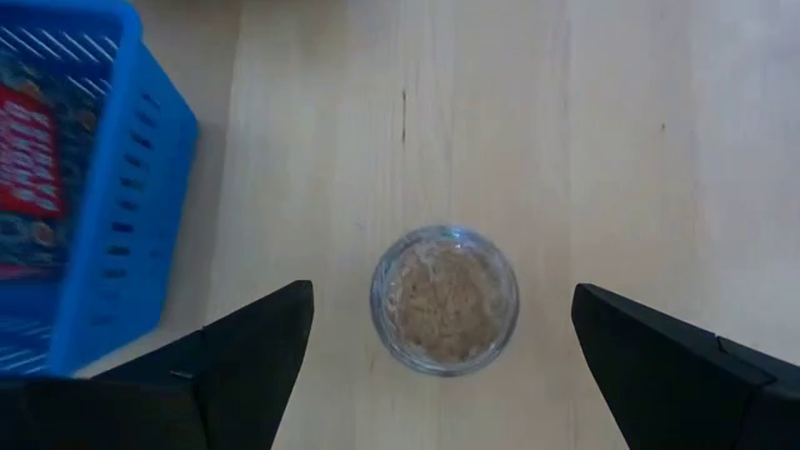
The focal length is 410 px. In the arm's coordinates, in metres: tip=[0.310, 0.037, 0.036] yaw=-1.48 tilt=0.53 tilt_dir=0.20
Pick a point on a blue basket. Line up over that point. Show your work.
Blue basket: pixel (73, 316)
Where the gripper would land: (441, 299)
Offset right in the picture: about -0.099 m
Offset up in the picture: about -0.005 m
Picture right, in the arm's axes = (cos(yaw), sin(yaw)) = (cos(-1.48), sin(-1.48)) = (0.091, -0.996)
Picture up, in the arm's axes = (-sin(yaw), cos(yaw)) = (0.996, 0.091)
Move = offset right * picture right + offset up * picture up = -0.099 * (0.091, -0.996) + (-0.005) * (0.996, 0.091) = (-0.014, 0.098) m
Goal = tip + move = (0.310, 0.037) + (-0.014, 0.098) = (0.296, 0.135) m
Distance to move = sqrt((-0.014)^2 + 0.098^2) = 0.099 m
Lined up before the move (within 0.02 m)? 0.099 >= 0.02, so no
